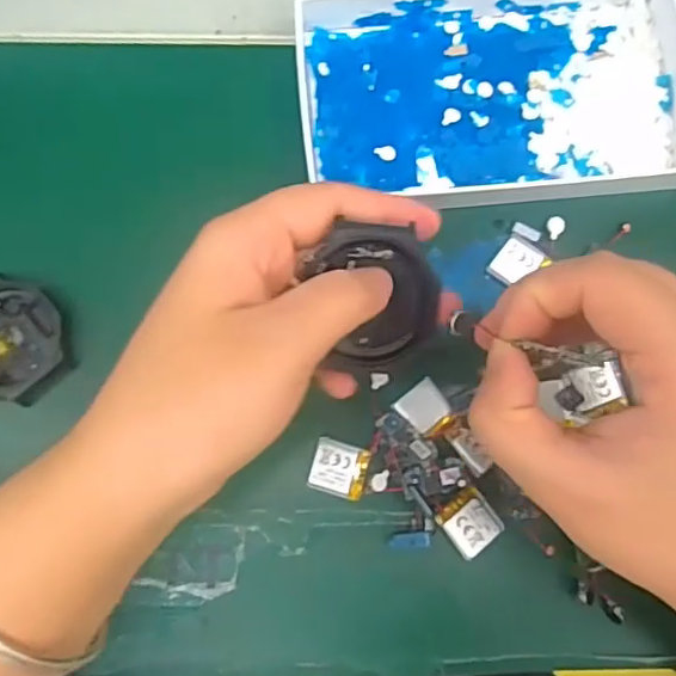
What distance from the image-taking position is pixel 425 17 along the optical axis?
31.3 centimetres

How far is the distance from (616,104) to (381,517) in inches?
8.52

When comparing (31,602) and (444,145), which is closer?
(31,602)

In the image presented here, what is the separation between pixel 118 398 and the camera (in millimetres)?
199

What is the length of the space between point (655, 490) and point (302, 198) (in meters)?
0.137

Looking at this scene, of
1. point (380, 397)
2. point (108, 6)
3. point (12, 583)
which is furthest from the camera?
point (108, 6)

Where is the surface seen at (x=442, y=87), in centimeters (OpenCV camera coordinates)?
(5.0, -11.9, 31.1)

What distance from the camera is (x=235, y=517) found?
11.44 inches

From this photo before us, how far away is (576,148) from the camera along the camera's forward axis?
0.304 m

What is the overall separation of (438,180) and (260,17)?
0.120 meters

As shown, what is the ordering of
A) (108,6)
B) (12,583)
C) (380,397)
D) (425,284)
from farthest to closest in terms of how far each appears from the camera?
(108,6)
(380,397)
(425,284)
(12,583)

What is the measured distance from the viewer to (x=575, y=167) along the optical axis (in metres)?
0.304

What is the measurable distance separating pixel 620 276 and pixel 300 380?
0.306 feet

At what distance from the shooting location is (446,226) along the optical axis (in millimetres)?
306

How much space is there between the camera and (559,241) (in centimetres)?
30.3

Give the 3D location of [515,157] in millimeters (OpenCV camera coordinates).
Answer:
(84, -85, 308)

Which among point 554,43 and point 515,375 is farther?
point 554,43

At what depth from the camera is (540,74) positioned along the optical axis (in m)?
0.309

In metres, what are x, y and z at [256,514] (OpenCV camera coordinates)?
(-0.034, 0.074, 0.291)

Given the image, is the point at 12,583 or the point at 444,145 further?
the point at 444,145

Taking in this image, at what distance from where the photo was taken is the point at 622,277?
178mm

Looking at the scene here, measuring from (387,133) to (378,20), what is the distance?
58mm

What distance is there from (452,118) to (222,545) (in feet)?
0.709
